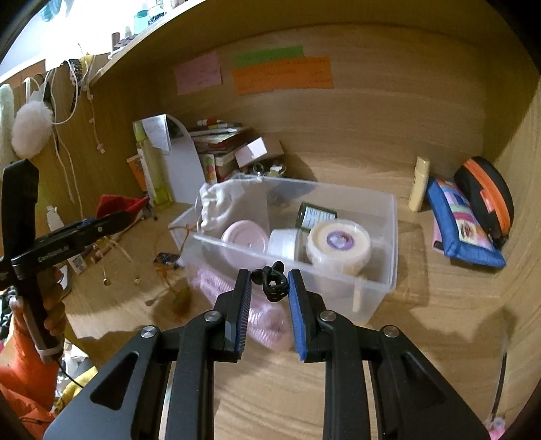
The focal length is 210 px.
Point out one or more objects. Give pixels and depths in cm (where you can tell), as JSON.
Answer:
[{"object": "bag", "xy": [267, 322], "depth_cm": 14.6}, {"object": "black hair tie", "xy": [272, 283]}, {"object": "blue pouch", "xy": [460, 223]}, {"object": "clear plastic bin", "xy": [379, 271]}, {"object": "orange-black case", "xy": [487, 193]}, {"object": "cream tube", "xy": [419, 183], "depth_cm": 28.9}]

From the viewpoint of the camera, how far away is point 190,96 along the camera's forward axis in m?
0.431

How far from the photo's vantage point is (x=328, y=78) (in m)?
0.301

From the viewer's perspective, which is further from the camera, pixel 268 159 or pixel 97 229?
pixel 268 159

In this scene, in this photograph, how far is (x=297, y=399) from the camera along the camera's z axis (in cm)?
13.6

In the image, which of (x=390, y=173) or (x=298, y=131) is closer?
(x=390, y=173)

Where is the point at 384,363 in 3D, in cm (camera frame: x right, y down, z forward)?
(3.9, 4.7, 5.1)

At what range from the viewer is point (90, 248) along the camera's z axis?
13.80 inches

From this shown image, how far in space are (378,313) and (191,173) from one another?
16.02 inches

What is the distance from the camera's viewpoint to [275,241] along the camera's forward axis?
218 millimetres

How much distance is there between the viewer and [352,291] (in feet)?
0.525

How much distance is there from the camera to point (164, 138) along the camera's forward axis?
31.8 centimetres

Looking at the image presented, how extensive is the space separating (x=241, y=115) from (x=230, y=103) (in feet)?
0.134

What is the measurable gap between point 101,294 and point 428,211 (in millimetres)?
615

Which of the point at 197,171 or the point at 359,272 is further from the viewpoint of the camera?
the point at 197,171

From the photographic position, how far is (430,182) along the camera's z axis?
0.953 feet

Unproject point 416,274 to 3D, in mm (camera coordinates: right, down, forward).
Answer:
(198, 66, 221)

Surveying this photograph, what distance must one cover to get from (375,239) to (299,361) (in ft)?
0.691
